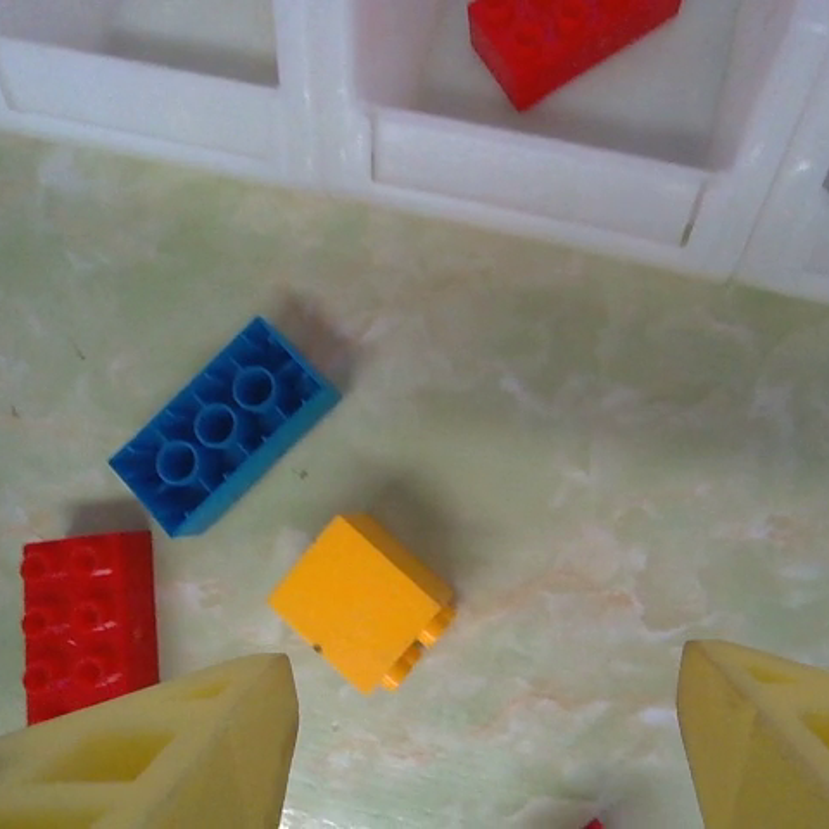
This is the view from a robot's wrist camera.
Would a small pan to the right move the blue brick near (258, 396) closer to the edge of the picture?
Yes.

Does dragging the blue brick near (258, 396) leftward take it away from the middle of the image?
Yes.

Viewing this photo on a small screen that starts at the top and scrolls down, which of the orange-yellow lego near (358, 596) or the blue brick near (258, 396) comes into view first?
The blue brick.

